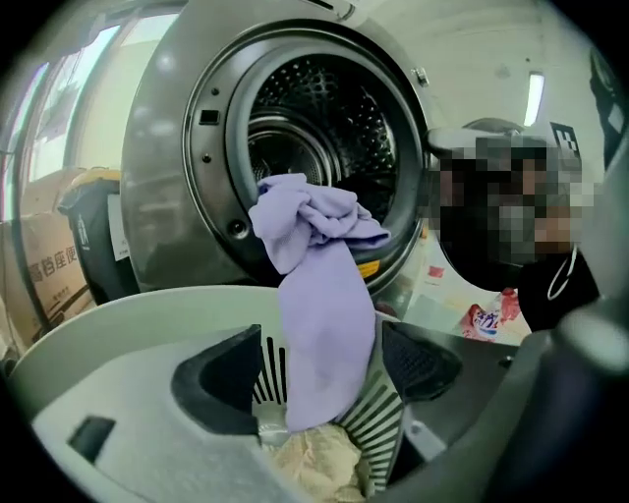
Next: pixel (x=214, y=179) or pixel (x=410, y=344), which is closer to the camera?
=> Pixel (x=410, y=344), it seems.
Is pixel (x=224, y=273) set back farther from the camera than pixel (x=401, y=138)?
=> no
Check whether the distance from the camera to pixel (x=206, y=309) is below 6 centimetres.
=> no
